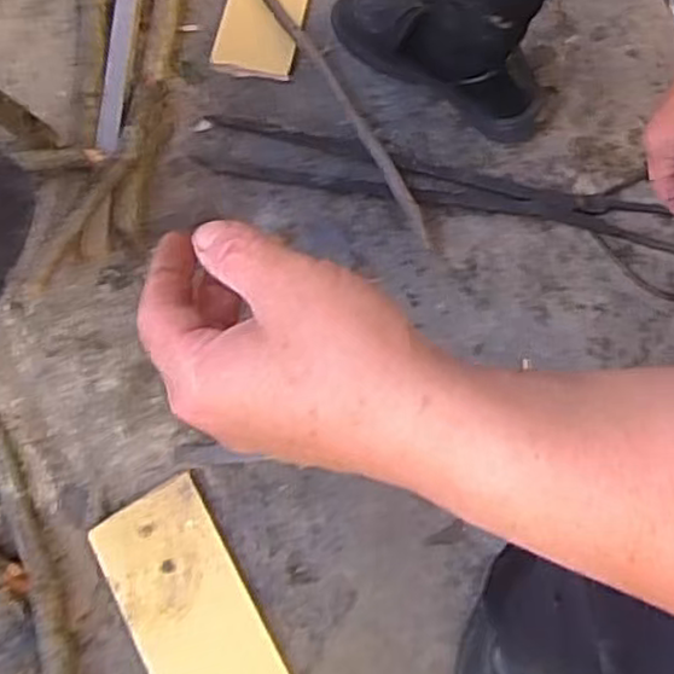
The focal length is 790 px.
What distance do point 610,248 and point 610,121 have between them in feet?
0.43

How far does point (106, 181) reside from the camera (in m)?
0.76

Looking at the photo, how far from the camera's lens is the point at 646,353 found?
66.3cm

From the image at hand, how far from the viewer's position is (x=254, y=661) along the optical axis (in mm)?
681

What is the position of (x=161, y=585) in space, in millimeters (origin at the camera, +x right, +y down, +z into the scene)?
(-125, 179, 694)

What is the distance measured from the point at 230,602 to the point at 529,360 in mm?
298

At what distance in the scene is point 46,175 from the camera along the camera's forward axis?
0.80m

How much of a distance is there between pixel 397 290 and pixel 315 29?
0.30m

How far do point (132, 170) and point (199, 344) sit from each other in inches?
21.51

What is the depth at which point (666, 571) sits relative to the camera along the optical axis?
0.21 metres

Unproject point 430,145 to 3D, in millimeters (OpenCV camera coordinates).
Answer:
(90, -185, 745)

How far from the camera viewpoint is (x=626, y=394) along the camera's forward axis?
0.22 metres

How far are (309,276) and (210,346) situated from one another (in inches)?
1.47

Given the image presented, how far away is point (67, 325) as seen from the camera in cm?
76.6

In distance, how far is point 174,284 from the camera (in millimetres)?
298

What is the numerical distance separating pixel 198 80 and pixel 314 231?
0.22 meters

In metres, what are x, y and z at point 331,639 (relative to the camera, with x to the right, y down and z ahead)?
(0.004, 0.219, 0.668)

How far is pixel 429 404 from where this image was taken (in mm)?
226
